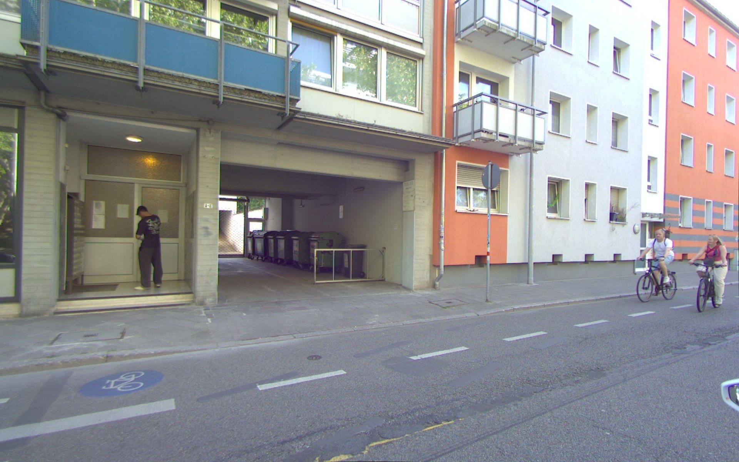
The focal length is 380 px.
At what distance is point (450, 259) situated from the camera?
10503 millimetres

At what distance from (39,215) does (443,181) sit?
8.56m

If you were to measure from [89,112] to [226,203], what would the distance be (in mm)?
24457

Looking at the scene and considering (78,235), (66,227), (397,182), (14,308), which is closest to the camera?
(14,308)

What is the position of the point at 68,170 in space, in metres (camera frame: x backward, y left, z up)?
(-8.20, 6.57, 1.31)

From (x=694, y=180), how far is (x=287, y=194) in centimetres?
1947

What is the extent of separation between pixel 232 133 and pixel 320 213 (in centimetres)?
778

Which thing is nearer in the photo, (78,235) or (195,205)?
(195,205)

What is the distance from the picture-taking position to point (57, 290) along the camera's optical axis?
22.1ft

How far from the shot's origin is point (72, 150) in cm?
824

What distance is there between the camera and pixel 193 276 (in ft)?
24.2

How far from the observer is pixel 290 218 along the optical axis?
1925 centimetres

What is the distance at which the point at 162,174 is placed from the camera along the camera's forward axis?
9268 millimetres

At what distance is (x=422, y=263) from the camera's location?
33.6ft

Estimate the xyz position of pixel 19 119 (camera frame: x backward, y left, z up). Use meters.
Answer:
(-6.09, 5.67, 1.77)

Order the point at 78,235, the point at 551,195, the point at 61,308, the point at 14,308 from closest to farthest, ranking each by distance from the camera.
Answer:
1. the point at 14,308
2. the point at 61,308
3. the point at 78,235
4. the point at 551,195

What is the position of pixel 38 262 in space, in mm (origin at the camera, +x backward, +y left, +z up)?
(-6212, 5477, -455)

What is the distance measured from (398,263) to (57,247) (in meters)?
7.62

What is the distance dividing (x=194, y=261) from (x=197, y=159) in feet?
6.27

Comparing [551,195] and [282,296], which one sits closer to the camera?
[282,296]

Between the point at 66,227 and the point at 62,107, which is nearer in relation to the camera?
the point at 62,107

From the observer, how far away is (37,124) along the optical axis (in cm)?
617

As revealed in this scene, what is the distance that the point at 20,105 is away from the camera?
6084 millimetres
